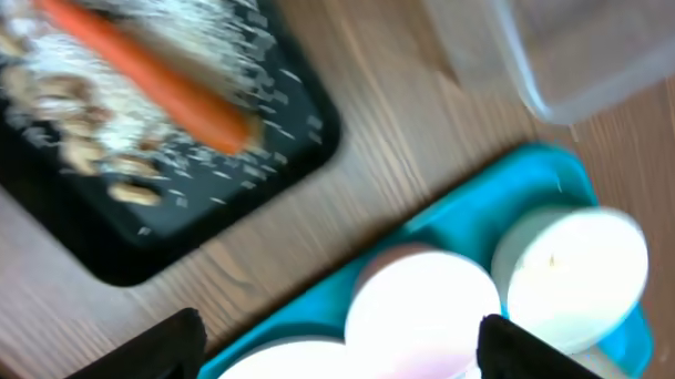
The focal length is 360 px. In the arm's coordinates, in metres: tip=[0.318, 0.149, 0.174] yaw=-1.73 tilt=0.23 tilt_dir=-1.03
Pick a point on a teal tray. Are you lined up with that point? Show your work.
Teal tray: pixel (473, 211)
Where the gripper would land: (298, 173)
Gap right in the image ≈ 0.142 m
Gap up in the image ≈ -0.036 m
Image right, in the arm's axes = (cos(yaw), sin(yaw)) = (cos(-1.73), sin(-1.73)) = (-0.159, -0.987)
Image up, in the arm's axes = (-sin(yaw), cos(yaw)) = (0.987, -0.159)
Move = gap right × image right + gap up × image up = 0.142 × (-0.159, -0.987) + (-0.036) × (0.987, -0.159) = (-0.058, -0.134) m
New position = tip + move = (0.318, 0.149) + (-0.058, -0.134) = (0.260, 0.015) m
Length of the move = √((-0.058)² + (-0.134)²) = 0.146 m
Lined up (within 0.02 m)? 0.146 ≥ 0.02, so no
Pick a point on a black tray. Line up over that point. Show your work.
Black tray: pixel (208, 211)
Where the gripper would land: (298, 173)
Gap right in the image ≈ -0.066 m
Gap up in the image ≈ -0.027 m
Image right, in the arm's axes = (cos(yaw), sin(yaw)) = (cos(-1.73), sin(-1.73)) = (-0.159, -0.987)
Image up, in the arm's axes = (-sin(yaw), cos(yaw)) = (0.987, -0.159)
Move = gap right × image right + gap up × image up = -0.066 × (-0.159, -0.987) + (-0.027) × (0.987, -0.159) = (-0.016, 0.069) m
New position = tip + move = (0.318, 0.149) + (-0.016, 0.069) = (0.302, 0.218) m
Length of the move = √((-0.016)² + 0.069²) = 0.071 m
Already lined up (within 0.02 m)? 0.071 ≥ 0.02, so no
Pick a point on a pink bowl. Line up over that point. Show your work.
Pink bowl: pixel (423, 316)
Where the gripper would land: (298, 173)
Gap right in the image ≈ 0.090 m
Gap up in the image ≈ -0.107 m
Image right, in the arm's axes = (cos(yaw), sin(yaw)) = (cos(-1.73), sin(-1.73)) = (-0.159, -0.987)
Image up, in the arm's axes = (-sin(yaw), cos(yaw)) = (0.987, -0.159)
Move = gap right × image right + gap up × image up = 0.090 × (-0.159, -0.987) + (-0.107) × (0.987, -0.159) = (-0.120, -0.072) m
New position = tip + move = (0.318, 0.149) + (-0.120, -0.072) = (0.198, 0.077) m
Length of the move = √((-0.120)² + (-0.072)²) = 0.140 m
Already lined up (within 0.02 m)? 0.140 ≥ 0.02, so no
